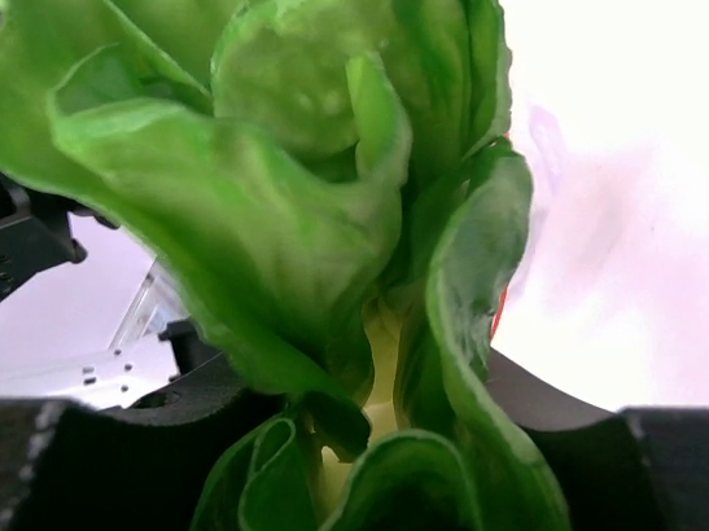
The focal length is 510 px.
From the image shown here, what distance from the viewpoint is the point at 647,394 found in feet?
1.23

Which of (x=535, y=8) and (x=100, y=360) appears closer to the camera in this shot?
(x=100, y=360)

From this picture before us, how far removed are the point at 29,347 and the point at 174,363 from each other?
0.36 metres

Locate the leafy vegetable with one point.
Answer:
[293,201]

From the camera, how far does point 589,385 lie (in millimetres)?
398

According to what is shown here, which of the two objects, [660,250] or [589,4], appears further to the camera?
[589,4]

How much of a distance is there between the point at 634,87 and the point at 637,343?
0.747 ft

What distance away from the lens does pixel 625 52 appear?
44.6 cm

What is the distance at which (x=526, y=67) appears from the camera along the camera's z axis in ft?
1.63

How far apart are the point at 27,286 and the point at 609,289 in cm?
65.4

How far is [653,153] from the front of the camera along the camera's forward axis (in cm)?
41.5

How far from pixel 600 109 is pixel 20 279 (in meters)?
0.46

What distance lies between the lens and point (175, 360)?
0.44 m

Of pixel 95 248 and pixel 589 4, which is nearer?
pixel 589 4

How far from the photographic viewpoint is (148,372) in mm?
426

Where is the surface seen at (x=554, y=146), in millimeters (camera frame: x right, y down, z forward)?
(189, -115, 466)

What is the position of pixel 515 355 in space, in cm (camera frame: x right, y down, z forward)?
(14.2, 7.7, 43.9)

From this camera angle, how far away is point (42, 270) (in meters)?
0.24
